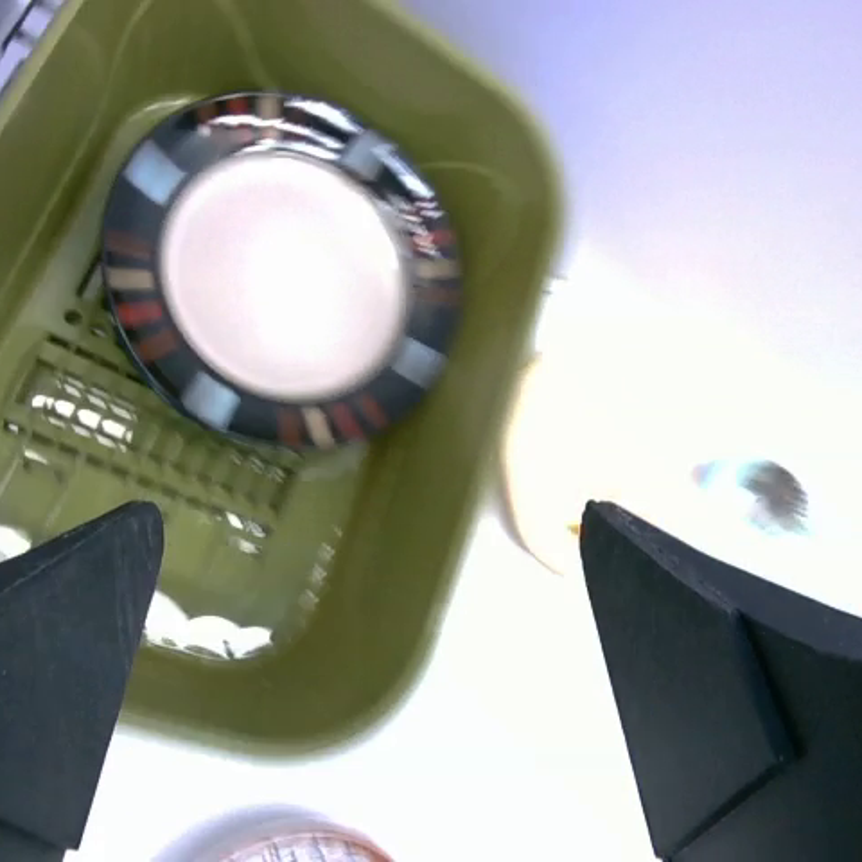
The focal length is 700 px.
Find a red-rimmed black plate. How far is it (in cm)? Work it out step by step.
Location: (245, 130)
Edges: (103, 271), (458, 271)
Apparent size = 458 - 103 = 355 px
Real size ≈ 22.1 cm
Depth = focal length * real size / apparent size = 700 * 22.1 / 355 = 43.6 cm
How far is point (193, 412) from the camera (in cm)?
39.6
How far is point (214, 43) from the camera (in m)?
0.415
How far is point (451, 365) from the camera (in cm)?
45.1
